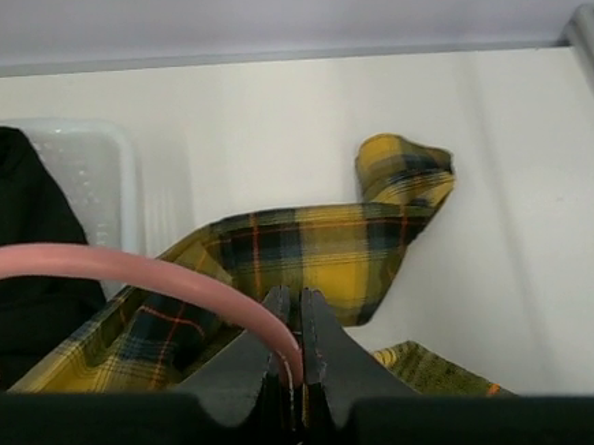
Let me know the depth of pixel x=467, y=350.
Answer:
19.3 inches.
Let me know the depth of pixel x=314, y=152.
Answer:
22.8 inches.
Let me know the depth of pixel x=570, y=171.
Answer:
23.2 inches.
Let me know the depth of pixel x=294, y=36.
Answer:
25.0 inches.
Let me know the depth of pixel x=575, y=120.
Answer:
24.5 inches.
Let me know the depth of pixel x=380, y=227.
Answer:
18.2 inches.
